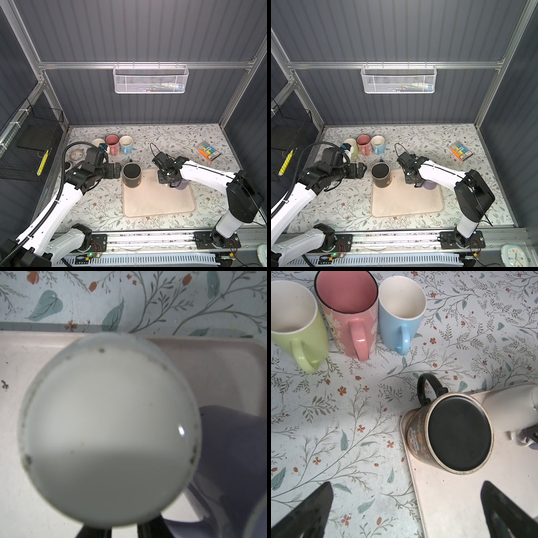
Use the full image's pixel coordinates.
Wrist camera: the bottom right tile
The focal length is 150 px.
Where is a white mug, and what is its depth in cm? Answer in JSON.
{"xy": [516, 409], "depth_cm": 28.0}
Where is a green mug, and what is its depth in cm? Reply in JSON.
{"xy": [289, 317], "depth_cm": 24.8}
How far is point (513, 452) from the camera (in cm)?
33.5
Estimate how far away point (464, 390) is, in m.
0.351
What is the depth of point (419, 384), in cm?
29.0
